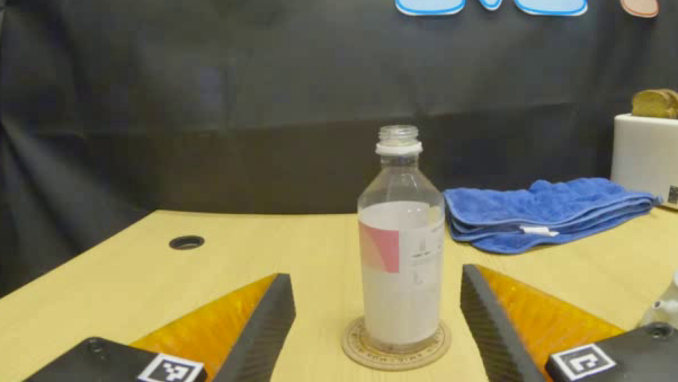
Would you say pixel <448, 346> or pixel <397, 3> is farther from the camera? pixel <397, 3>
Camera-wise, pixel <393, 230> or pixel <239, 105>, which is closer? pixel <393, 230>
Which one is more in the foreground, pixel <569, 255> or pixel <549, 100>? pixel <569, 255>
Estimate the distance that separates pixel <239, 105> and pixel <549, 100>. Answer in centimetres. 54.3 cm
